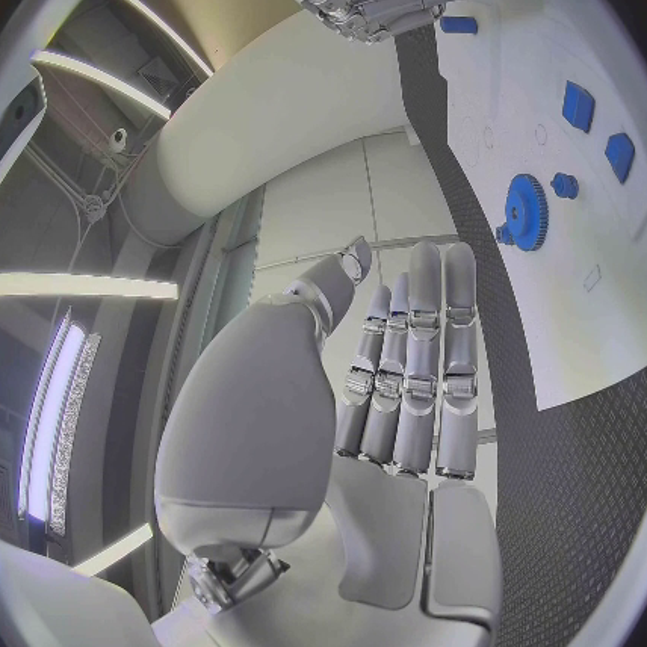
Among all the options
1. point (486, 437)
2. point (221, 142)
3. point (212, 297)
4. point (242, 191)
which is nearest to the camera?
point (486, 437)

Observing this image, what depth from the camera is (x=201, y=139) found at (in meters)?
1.009

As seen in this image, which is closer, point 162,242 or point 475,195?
point 475,195

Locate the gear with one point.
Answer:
(526,213)

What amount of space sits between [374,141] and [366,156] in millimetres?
132

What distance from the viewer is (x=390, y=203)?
1158 mm

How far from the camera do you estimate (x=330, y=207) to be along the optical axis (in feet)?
4.268

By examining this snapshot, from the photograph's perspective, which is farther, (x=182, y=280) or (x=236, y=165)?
(x=182, y=280)

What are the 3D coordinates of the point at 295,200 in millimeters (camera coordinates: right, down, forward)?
(-203, -733, 1425)

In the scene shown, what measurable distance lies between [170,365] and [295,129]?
6.067 feet

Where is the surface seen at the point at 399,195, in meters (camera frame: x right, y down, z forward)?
(0.471, -0.636, 1.145)

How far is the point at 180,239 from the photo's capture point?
1.709 meters

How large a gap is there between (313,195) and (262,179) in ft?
1.226

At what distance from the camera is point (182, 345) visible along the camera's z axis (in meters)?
1.630

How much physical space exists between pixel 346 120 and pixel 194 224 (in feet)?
4.751

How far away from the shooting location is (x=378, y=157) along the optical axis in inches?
49.22

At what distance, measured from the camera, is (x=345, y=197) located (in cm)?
127.5

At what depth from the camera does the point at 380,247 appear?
3.717 ft
